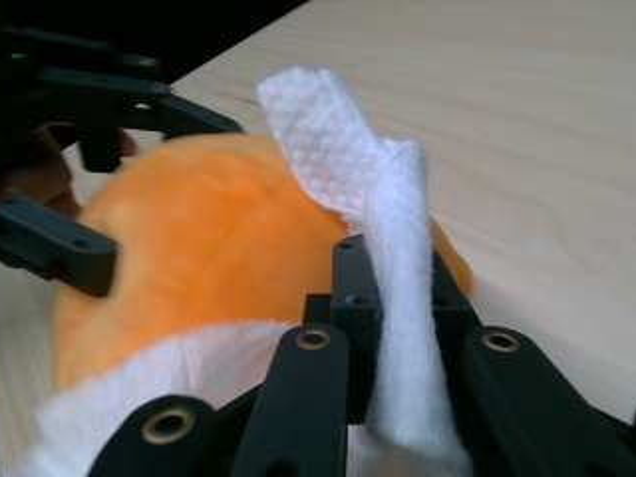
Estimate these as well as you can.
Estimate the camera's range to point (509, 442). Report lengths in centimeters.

5.1 centimeters.

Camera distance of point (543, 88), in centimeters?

26.7 centimeters.

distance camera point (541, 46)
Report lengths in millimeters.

304 millimeters.

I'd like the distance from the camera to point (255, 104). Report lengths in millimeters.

396 millimeters.

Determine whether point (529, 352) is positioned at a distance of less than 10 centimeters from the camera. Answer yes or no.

Yes.

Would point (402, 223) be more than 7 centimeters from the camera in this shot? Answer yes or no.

Yes.

